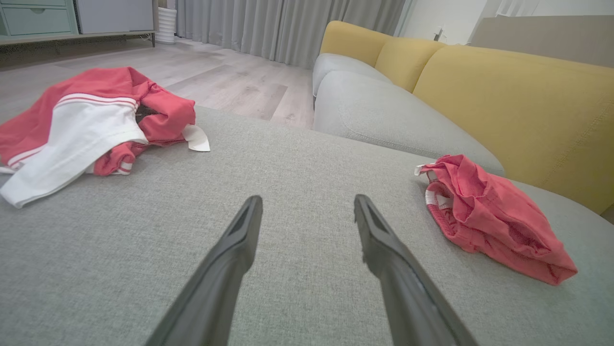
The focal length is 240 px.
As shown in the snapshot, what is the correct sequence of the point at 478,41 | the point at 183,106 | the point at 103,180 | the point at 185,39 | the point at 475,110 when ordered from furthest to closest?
the point at 185,39, the point at 478,41, the point at 475,110, the point at 183,106, the point at 103,180

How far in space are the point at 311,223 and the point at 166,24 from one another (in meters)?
3.35

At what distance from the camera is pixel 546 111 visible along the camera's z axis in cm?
66.3

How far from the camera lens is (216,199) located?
233 millimetres

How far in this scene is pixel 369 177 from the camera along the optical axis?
33.1 cm

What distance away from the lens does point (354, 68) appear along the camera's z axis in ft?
5.63

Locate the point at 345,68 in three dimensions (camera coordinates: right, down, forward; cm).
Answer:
(25.6, -77.9, 158.5)

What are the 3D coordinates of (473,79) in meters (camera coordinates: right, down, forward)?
(0.734, -0.463, 1.011)

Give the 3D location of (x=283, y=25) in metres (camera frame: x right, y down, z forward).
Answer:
(-0.334, -2.187, 3.191)

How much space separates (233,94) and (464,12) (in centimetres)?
183.4

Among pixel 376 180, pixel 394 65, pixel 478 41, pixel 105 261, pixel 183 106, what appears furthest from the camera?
pixel 394 65

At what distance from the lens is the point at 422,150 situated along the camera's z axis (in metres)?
0.65

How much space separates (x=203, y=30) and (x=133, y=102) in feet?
12.59

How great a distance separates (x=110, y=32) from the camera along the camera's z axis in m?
1.78

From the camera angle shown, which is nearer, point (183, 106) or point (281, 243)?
point (281, 243)

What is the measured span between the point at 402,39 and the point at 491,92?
4.788 ft

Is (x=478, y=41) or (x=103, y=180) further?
(x=478, y=41)

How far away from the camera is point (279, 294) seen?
175mm

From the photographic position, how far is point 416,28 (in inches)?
98.12

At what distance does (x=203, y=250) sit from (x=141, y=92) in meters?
0.23

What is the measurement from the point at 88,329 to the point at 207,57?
2.95 meters

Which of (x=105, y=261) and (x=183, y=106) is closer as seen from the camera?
(x=105, y=261)

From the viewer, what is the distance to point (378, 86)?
117.4 centimetres
